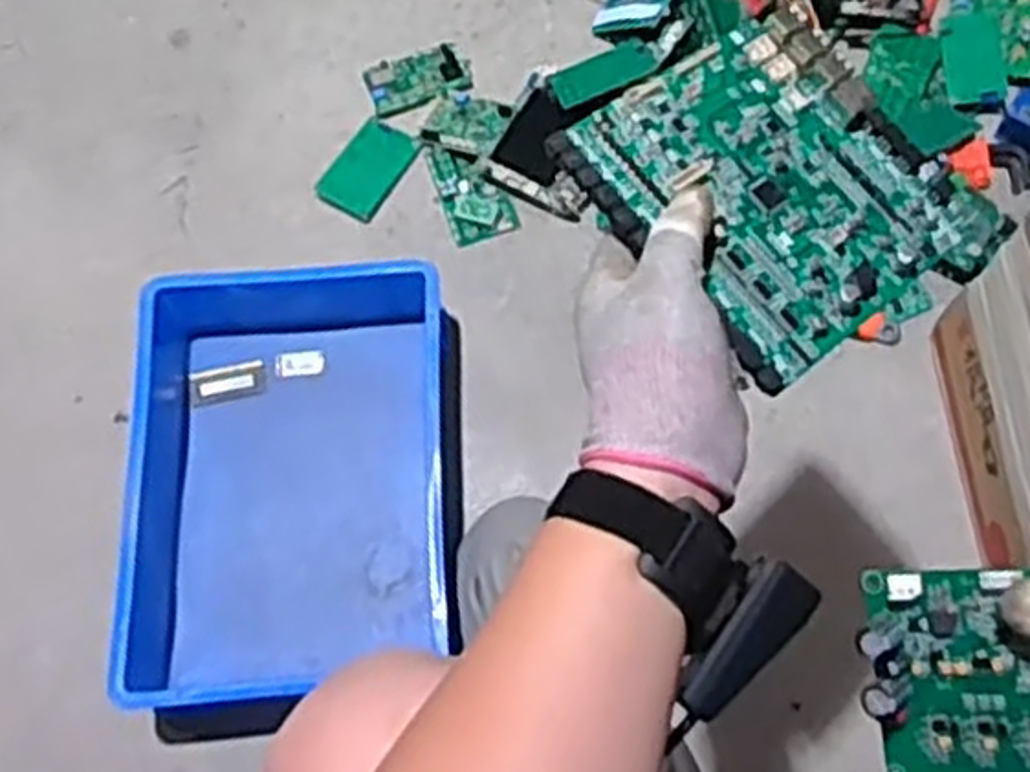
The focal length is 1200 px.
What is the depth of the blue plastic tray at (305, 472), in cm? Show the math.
Edges: (265, 269), (265, 733)
Actual size ≈ 40.1 cm
Size in pixels = 733 - 269 = 464 px
Distance = focal length × actual size / size in pixels = 1200 × 40.1 / 464 = 103.7 cm
